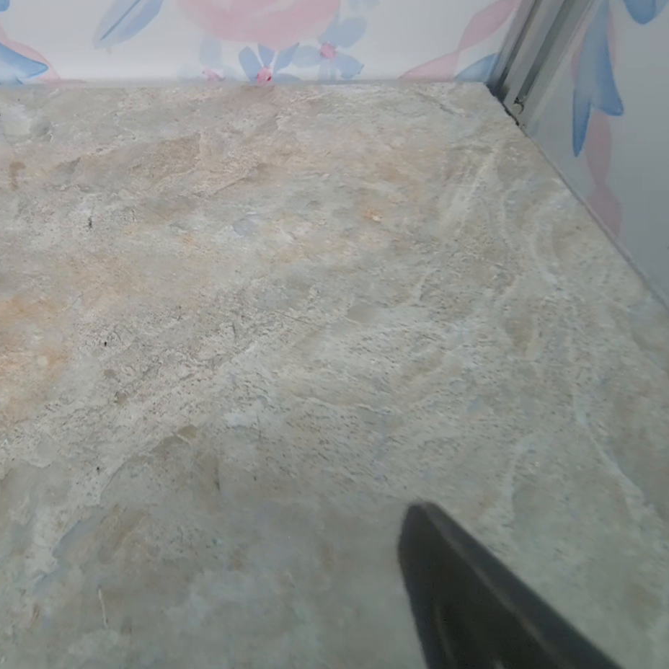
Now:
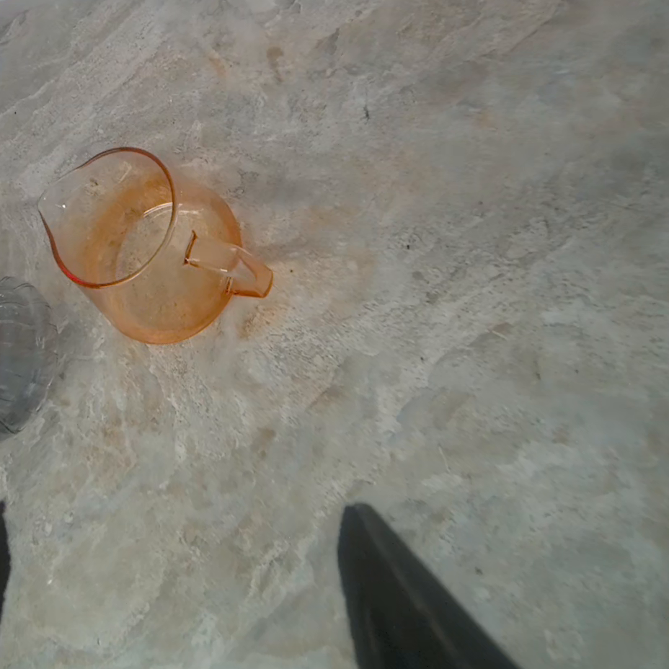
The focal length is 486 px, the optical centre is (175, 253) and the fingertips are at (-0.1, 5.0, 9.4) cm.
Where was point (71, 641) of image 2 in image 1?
out of view
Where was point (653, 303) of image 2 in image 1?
[320, 404]
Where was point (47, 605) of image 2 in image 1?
out of view
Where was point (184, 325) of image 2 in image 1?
out of view
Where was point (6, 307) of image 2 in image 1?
out of view
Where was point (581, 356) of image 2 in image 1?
[259, 461]
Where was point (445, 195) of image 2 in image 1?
[148, 298]
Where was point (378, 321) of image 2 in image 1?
[58, 424]
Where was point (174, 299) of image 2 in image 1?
out of view
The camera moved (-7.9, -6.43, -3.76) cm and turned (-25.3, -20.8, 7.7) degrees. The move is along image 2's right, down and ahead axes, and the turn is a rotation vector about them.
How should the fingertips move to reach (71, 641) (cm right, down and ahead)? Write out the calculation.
In image 1: out of view, so can't triangulate
Depth ~ 28.5 cm
Right of the camera ~ -6.1 cm
Down from the camera ~ 21.4 cm
Offset = (right, down, depth) - fingertips = (-6.1, 21.4, 28.5) - (-0.1, 5.0, 9.4) = (-6.0, 16.4, 19.1) cm
If I closed now, would that point be between the fingertips? no
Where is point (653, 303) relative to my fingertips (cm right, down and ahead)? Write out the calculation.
In image 1: (320, 404)
Lens distortion: small
Corrected for the turn = (320, 404) rotated by (25.3, 20.8, -7.7) degrees = (548, 152)
Shift in y = 152 - 303 = -151 px
Pixels from centre = 152 - 253 = -101 px
Depth = (focal length * move down - pixels from centre * move ahead) / shift = (486 * (-6.43) - (-101) * (-3.76)) / (-151) = (-3124.98 - 379.76) / (-151) = -3504.74 / (-151) = 23.2 cm
Right of the camera ~ 23.0 cm
Down from the camera ~ 2.2 cm
Offset = (right, down, depth) - fingertips = (23.0, 2.2, 23.2) - (-0.1, 5.0, 9.4) = (23.1, -2.8, 13.8) cm
If I closed now, would that point be between the fingertips? no
